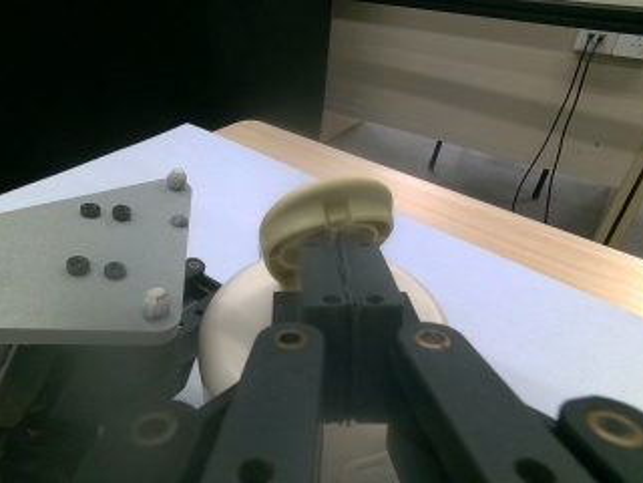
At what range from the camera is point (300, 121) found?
1322 mm

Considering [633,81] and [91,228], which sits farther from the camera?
[633,81]

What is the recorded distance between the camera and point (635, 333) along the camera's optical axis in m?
0.29

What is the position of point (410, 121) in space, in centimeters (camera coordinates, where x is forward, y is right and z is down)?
(153.7, 30.8, -41.6)

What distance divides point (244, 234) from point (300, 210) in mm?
254

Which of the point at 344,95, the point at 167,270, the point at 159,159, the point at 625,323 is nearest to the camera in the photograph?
the point at 167,270

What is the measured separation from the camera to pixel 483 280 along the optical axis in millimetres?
322

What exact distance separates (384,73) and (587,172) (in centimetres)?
69.5

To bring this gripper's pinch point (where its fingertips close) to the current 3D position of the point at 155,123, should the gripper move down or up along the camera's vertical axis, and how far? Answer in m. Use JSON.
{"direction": "up", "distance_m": 0.255}

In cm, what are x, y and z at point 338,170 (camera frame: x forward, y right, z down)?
(48.9, 1.8, -8.0)

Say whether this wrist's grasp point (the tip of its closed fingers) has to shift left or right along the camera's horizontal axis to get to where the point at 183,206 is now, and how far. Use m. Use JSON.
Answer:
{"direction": "left", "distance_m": 0.039}

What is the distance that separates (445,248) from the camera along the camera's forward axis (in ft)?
1.15

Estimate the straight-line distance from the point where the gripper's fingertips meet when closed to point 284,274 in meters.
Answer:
0.01

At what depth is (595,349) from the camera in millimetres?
275

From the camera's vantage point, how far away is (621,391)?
252mm

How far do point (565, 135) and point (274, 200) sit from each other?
1.20m

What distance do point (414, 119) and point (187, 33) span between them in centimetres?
87.6

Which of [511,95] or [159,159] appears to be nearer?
[159,159]

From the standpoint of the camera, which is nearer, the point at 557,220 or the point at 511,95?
the point at 511,95

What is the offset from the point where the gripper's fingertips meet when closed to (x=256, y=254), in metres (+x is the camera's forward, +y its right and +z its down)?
(0.225, -0.053, 0.002)

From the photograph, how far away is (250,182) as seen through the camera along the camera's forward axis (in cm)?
42.5

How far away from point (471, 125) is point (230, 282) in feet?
4.68

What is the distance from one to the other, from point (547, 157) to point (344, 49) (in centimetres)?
75.2

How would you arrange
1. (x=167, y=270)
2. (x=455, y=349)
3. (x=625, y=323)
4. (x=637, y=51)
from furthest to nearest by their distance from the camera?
(x=637, y=51)
(x=625, y=323)
(x=167, y=270)
(x=455, y=349)

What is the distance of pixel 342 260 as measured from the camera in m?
0.10

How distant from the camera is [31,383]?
0.09 m

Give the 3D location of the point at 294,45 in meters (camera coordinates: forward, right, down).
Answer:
(1.162, -0.074, -0.524)
